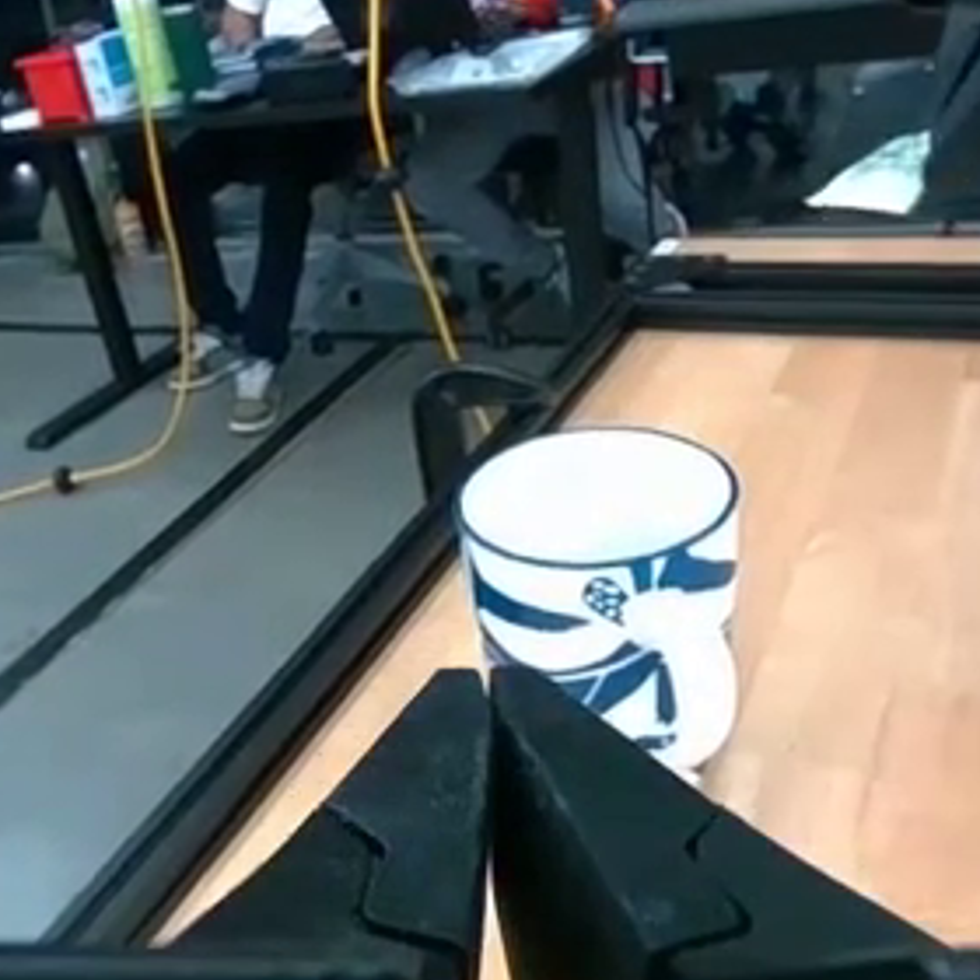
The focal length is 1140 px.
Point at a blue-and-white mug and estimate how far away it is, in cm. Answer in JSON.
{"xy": [603, 502], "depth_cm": 35.2}
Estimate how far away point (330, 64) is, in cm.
212.2
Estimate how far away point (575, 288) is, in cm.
249.1
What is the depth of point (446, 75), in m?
2.02
